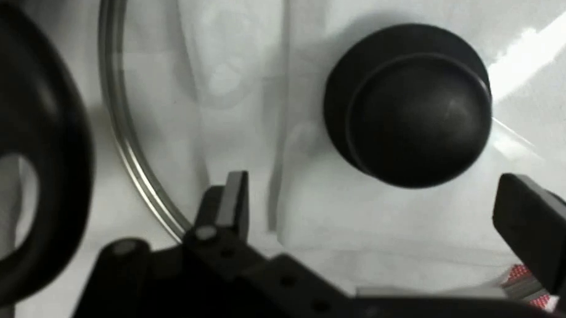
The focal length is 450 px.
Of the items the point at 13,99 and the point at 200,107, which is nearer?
the point at 13,99

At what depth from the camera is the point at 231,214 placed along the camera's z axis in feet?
0.418

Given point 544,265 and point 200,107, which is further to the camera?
point 200,107

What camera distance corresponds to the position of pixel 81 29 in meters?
0.200

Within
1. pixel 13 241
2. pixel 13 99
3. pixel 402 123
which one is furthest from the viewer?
pixel 13 241

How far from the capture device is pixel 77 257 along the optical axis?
0.801ft

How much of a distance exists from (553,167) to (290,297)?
0.560 ft

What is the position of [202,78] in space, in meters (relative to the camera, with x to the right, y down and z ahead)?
(-0.036, -0.036, 0.201)

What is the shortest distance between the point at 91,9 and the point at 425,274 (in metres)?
0.203

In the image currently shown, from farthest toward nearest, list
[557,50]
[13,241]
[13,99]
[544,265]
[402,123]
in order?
[13,241] > [557,50] > [402,123] > [544,265] > [13,99]

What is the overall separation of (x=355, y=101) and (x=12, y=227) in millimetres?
200

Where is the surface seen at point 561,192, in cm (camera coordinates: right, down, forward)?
(12.9, 1.6, 21.0)

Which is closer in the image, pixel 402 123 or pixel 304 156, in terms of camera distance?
pixel 402 123

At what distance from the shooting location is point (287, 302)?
87mm

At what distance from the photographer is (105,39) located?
195 mm

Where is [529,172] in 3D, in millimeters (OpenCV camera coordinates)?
(113, 6, 207)

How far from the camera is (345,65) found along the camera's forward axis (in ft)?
0.571

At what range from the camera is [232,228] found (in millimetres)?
123

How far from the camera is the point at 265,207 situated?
8.65 inches

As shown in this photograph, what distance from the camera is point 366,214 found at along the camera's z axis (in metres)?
0.218

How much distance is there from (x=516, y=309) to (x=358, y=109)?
0.271 feet
